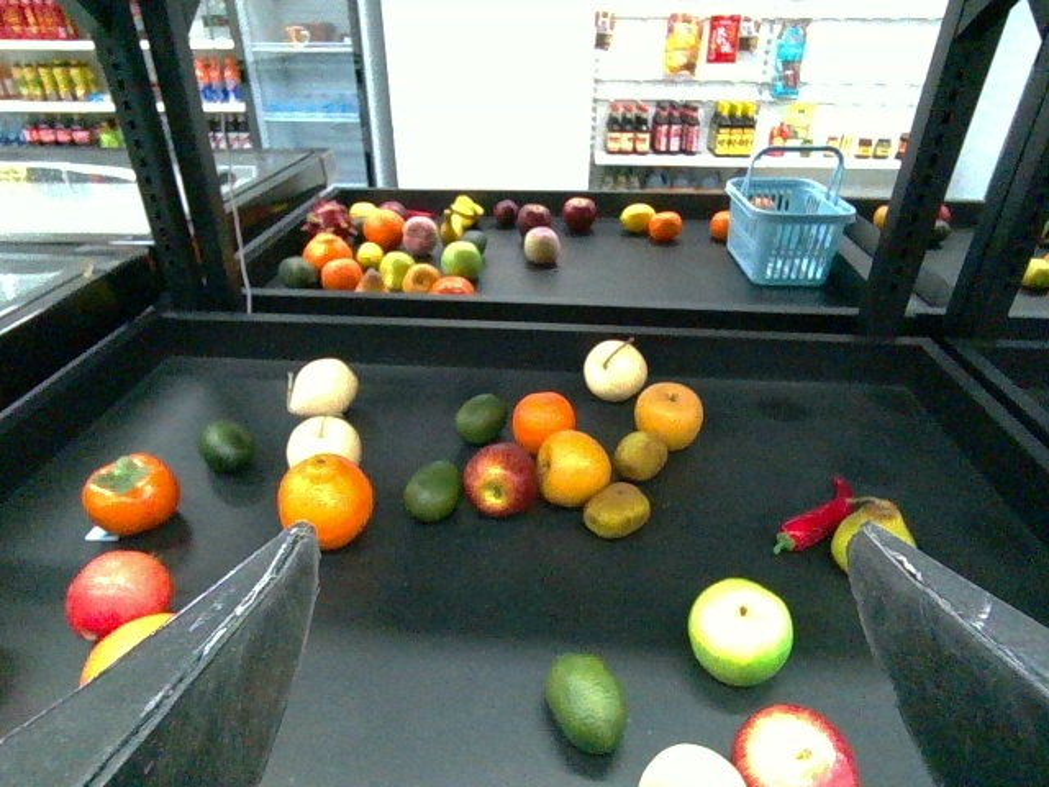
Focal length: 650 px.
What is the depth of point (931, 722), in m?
0.083
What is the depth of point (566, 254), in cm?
154.4
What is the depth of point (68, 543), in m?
0.689
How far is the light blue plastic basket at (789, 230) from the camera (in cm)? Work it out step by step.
Actual size ≈ 26.4 cm
Edge pixels: (731, 219), (855, 215)
Size in the image = √((855 − 731)² + (219 − 215)²) = 124 px
Distance from the camera = focal length × actual size / size in the image = 650 × 26.4 / 124 = 138.4 cm
